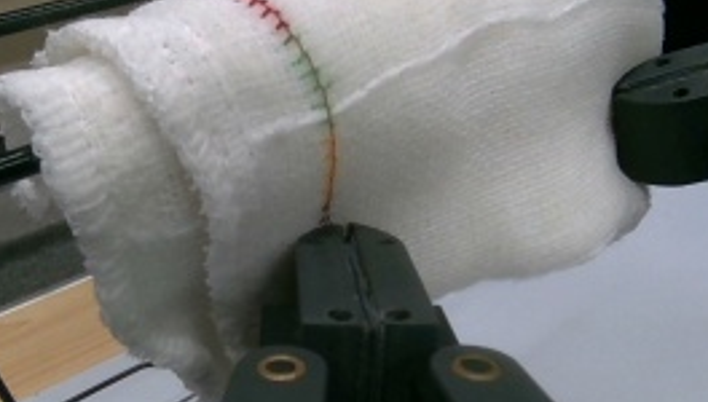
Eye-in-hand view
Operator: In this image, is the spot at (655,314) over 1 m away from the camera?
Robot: No
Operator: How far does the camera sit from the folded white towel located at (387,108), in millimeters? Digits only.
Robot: 100
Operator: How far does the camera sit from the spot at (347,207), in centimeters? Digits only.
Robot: 10.0
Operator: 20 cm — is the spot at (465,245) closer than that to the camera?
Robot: Yes
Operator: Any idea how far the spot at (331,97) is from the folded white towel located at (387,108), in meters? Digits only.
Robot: 0.011
